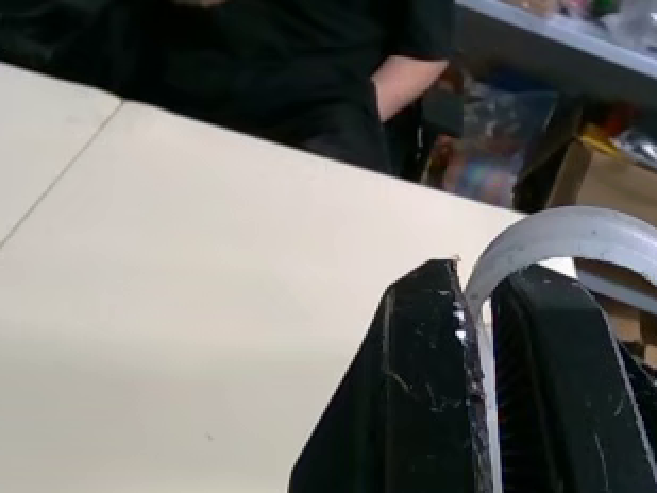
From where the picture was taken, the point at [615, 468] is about 6.3 cm away.
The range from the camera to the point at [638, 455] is 6.4 cm.
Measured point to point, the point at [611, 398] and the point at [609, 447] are 0.6 cm apart.
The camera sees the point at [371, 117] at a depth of 112.2 cm.
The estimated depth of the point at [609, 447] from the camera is 6.5 cm.
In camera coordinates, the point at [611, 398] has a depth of 6.9 cm.
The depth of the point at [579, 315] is 8.0 cm.
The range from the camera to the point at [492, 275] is 9.2 cm.
